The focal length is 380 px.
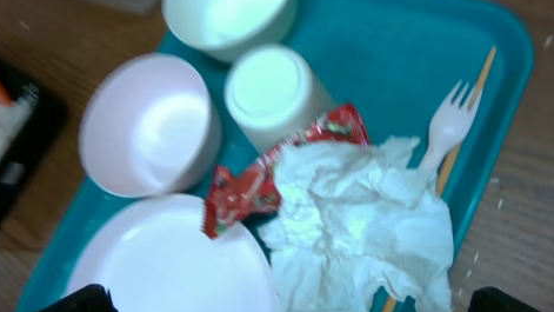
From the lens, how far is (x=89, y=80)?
1.331ft

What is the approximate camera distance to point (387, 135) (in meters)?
0.288

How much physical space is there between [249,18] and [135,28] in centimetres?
13.5

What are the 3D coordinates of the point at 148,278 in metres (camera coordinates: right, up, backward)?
(-0.105, -0.100, -0.313)

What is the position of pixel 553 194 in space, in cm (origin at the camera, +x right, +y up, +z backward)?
(18.3, -2.6, -24.3)

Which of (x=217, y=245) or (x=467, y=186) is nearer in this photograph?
(x=467, y=186)

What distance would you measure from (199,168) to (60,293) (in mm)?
175

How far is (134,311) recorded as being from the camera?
1.011 feet

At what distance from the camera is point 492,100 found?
26.6 centimetres

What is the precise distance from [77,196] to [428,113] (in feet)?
1.008

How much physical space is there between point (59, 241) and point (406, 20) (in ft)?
1.157

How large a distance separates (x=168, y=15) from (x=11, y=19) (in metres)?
0.285

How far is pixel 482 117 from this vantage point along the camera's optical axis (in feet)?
0.869

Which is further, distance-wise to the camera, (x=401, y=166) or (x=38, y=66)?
(x=38, y=66)

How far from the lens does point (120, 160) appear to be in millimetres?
333

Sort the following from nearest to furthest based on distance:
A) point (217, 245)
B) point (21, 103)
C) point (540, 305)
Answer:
point (540, 305) → point (217, 245) → point (21, 103)

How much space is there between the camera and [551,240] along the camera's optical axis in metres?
0.236

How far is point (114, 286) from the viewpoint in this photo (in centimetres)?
31.9

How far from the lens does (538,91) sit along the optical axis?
0.870 feet

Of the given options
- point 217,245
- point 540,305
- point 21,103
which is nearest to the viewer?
point 540,305

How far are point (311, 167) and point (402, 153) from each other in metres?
0.084

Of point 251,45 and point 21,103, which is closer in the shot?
point 251,45

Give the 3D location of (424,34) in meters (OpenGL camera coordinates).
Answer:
(0.117, 0.096, -0.302)
